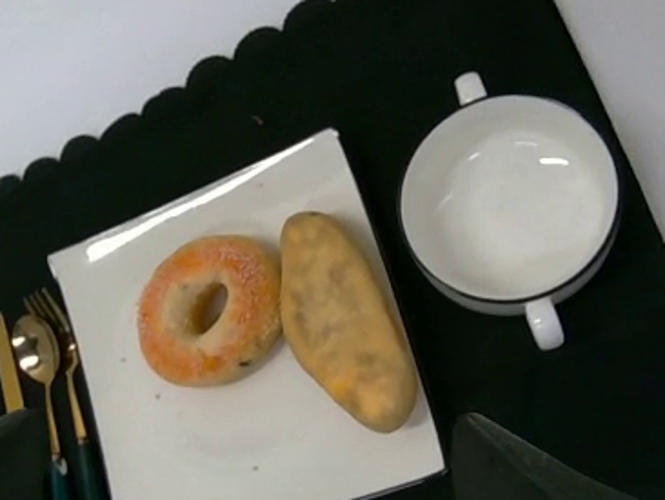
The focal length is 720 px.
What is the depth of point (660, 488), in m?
0.351
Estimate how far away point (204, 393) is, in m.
0.447
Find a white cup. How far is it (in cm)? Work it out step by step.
Position in the image: (513, 182)
Edges: (459, 304), (562, 104)
Size in the image = √((562 - 459)² + (304 - 104)²) = 225 px
Real size ≈ 11.1 cm
Distance = focal length × real size / size in the image = 720 × 11.1 / 225 = 35.5 cm
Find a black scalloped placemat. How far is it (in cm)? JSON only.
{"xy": [638, 406], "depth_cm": 35.9}
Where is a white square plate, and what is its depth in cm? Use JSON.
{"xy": [209, 464], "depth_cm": 43.7}
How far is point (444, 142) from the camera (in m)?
0.373
